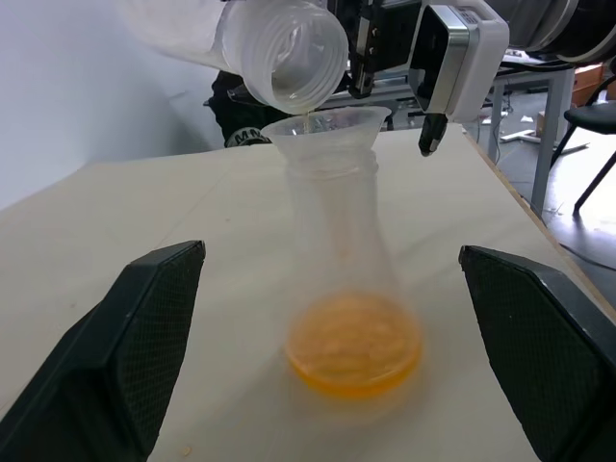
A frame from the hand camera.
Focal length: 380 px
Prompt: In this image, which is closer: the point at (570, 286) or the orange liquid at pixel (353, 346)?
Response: It's the point at (570, 286).

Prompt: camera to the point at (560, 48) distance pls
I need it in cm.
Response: About 26.6 cm.

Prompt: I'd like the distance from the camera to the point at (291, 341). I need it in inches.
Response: Roughly 9.8 in from the viewpoint.

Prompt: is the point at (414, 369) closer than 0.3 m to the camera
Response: yes

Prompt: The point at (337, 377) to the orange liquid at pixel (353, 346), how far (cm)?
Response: The distance is about 2.6 cm.

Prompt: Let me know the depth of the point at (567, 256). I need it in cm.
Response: Roughly 29.2 cm from the viewpoint.

